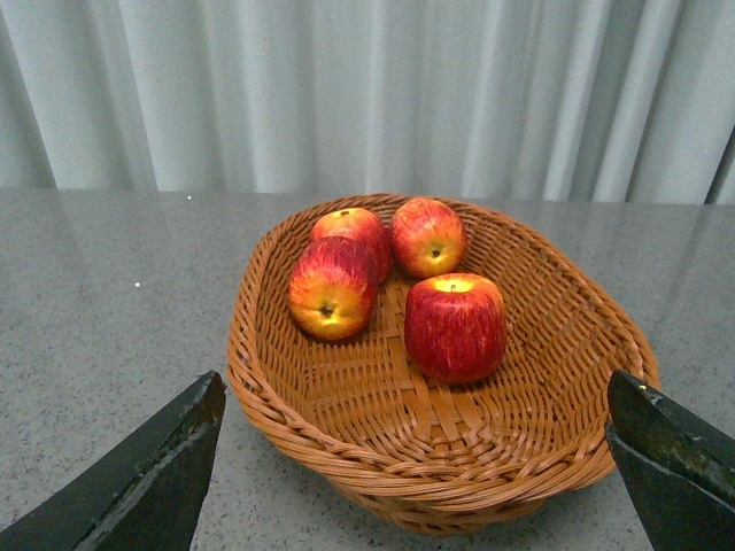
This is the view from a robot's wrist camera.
**For alignment with the apple at (x=455, y=330), what lateral step should the arm take? Reply in plain English.**
The sideways correction needed to align the end effector with the apple at (x=455, y=330) is 1.7 in to the right.

**I want to know how far the apple at (x=455, y=330) is from the camera. Reply in plain English.**
The camera sees the apple at (x=455, y=330) at a depth of 10.6 in.

